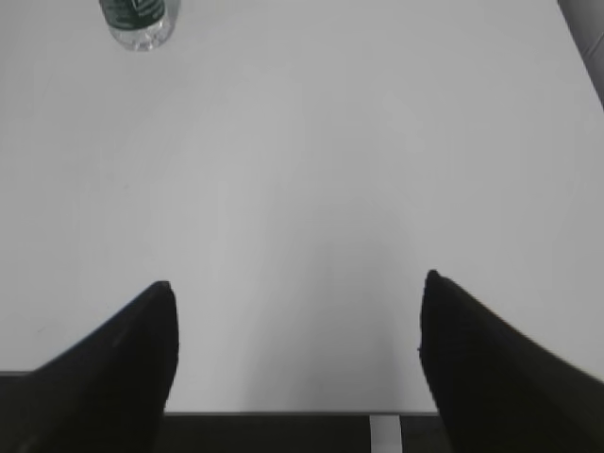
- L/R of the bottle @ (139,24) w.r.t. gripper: Left.
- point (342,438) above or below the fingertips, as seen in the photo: Below.
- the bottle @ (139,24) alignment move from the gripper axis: 6 in left, then 2 in up.
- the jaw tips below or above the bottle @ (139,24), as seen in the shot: Below.
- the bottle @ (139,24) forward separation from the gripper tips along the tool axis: 15 in.
